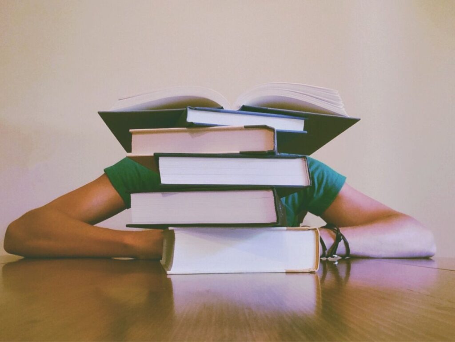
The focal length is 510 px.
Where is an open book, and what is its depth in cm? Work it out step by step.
Pixel: (245, 99)
Edge pixels: (111, 108), (340, 99)
Span in pixels = sqrt((340 - 111)^2 + (108 - 99)^2) = 229 px
Actual span: about 27.0 cm
Distance from the camera = focal length * actual span / span in pixels = 510 * 27.0 / 229 = 60.1 cm
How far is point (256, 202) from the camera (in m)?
0.565
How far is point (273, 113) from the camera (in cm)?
61.1
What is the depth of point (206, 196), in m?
0.566
